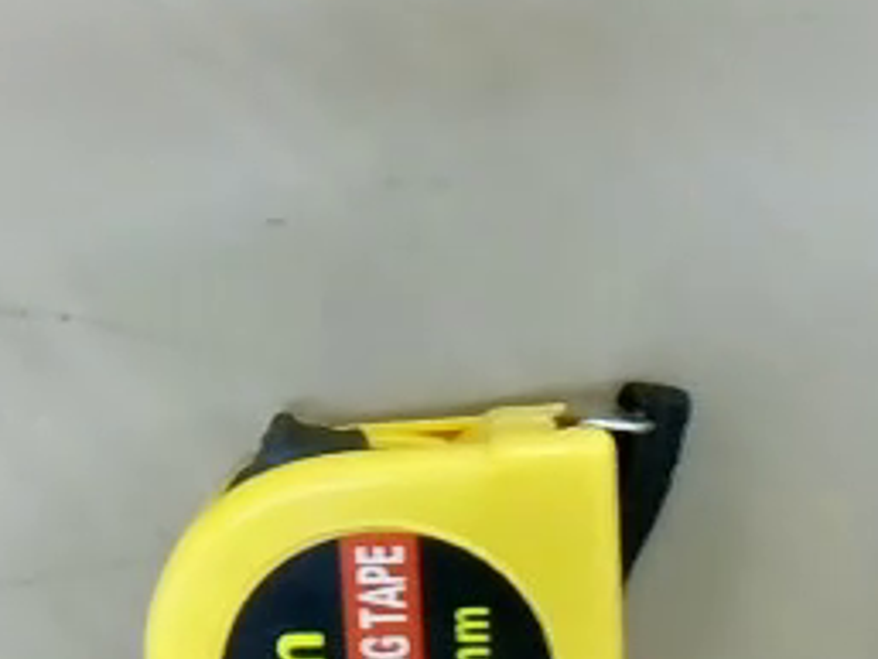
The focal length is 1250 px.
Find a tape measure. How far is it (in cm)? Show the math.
Location: (387, 657)
Edges: (148, 638), (620, 638)
Apparent span = 620 - 148 = 472 px
True span ≈ 5.5 cm
Depth = focal length · true span / apparent span = 1250 · 5.5 / 472 = 14.6 cm
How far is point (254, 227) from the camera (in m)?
0.152
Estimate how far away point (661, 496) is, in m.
0.156
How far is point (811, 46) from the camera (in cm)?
14.5
